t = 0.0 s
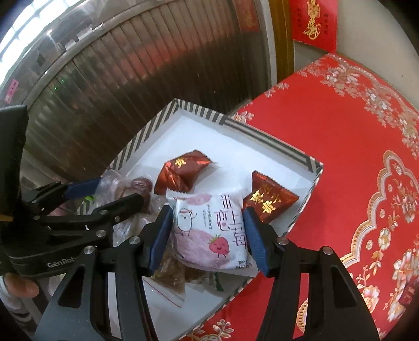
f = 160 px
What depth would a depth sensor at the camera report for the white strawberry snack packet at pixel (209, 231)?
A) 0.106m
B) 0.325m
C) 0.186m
A
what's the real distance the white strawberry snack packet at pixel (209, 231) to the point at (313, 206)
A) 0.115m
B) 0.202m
A
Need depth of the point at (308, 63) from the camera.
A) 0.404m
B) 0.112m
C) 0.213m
A
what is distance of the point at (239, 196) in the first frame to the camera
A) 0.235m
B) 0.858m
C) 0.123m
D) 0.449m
C
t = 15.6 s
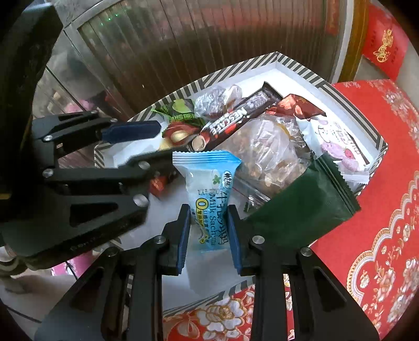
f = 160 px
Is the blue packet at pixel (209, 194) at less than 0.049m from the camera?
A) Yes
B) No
B
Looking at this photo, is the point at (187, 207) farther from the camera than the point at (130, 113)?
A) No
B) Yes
A
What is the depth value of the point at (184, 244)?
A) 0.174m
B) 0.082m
B
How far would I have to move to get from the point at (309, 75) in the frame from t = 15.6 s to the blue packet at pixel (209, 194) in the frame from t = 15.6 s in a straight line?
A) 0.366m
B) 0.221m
B
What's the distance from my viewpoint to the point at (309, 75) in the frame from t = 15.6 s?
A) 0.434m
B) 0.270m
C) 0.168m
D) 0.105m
C
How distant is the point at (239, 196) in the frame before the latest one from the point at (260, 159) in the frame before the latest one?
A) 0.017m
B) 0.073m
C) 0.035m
B
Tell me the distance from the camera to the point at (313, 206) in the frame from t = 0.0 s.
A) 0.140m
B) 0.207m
A
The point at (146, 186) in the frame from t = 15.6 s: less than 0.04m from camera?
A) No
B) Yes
A
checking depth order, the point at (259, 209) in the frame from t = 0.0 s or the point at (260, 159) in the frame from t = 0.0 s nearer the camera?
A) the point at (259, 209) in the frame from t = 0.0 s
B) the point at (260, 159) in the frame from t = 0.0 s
A
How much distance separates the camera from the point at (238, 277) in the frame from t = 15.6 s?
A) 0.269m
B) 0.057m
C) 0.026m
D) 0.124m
D
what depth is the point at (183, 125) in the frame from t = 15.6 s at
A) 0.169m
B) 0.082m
A
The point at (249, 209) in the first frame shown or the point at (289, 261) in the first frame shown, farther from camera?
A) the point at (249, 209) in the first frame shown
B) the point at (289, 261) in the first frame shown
A
